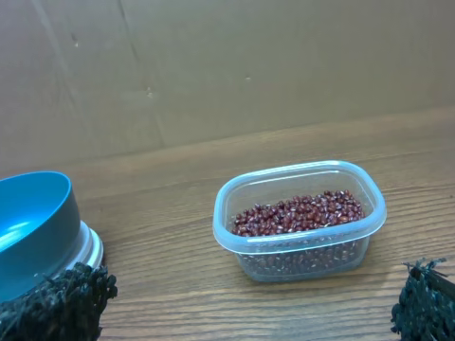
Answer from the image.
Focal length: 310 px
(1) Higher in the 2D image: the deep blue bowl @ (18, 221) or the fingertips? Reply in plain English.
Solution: The deep blue bowl @ (18, 221) is higher in the 2D image.
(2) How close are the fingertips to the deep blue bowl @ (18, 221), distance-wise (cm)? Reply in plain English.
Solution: approx 40.2 centimeters
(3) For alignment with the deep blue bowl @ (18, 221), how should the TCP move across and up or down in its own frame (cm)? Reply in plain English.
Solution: Go 29.3 centimeters to the left and 14.1 centimeters down.
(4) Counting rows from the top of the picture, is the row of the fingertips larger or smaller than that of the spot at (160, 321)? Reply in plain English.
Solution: The row number is smaller for the fingertips.
